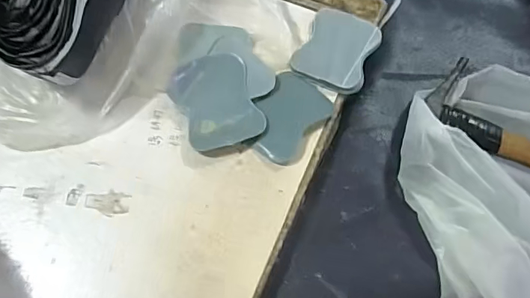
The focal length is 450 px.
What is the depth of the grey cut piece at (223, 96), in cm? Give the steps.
Endpoints: (199, 57), (233, 145)
Physical span ≈ 7.2 cm
Apparent span = √((233 − 199)² + (145 − 57)²) = 94 px
Depth = focal length × physical span / apparent span = 450 × 7.2 / 94 = 34.5 cm
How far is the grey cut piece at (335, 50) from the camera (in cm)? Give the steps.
Endpoints: (351, 14), (321, 85)
Physical span ≈ 6.6 cm
Apparent span = √((351 − 321)² + (85 − 14)²) = 77 px
Depth = focal length × physical span / apparent span = 450 × 6.6 / 77 = 38.6 cm
